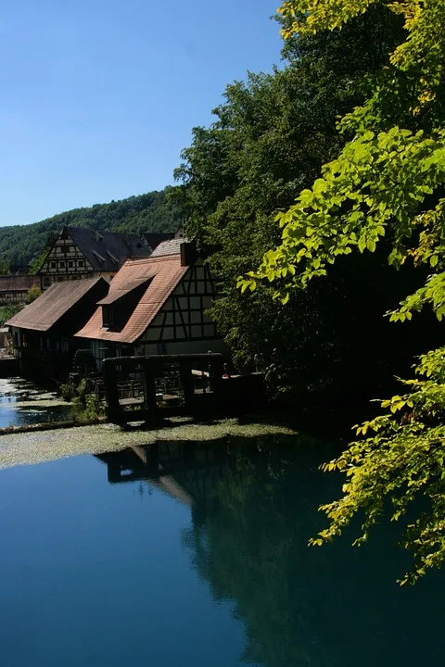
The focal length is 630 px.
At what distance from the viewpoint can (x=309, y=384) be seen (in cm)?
2198

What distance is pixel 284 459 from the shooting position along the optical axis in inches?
742

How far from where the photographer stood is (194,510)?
15.2m

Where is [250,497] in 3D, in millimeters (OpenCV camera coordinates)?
(717, 4176, 16062)

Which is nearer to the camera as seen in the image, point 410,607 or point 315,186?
point 315,186

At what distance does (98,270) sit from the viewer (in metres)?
70.3

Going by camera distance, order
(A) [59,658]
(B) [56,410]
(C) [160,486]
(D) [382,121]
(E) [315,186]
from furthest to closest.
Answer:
(B) [56,410]
(C) [160,486]
(A) [59,658]
(D) [382,121]
(E) [315,186]

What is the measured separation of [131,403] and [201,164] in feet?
44.5

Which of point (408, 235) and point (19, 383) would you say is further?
point (19, 383)

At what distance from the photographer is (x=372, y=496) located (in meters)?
4.62

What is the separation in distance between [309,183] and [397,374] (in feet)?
22.7

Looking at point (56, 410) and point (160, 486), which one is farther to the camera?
point (56, 410)

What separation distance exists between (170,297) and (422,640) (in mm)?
20822

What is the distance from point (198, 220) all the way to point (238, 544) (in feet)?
64.3

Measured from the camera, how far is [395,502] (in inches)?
206

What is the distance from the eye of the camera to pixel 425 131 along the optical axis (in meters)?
6.65

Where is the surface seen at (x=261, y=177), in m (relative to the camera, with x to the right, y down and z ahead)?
(1.31, -5.21, 21.11)

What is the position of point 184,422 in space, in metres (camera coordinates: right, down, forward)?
(-1.41, 3.36, 23.78)

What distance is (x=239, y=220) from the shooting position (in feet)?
78.8

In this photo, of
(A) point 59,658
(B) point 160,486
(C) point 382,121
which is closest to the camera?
(C) point 382,121

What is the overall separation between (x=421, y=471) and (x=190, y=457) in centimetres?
1499

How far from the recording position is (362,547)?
12.3m

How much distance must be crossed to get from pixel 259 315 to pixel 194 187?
12826 mm
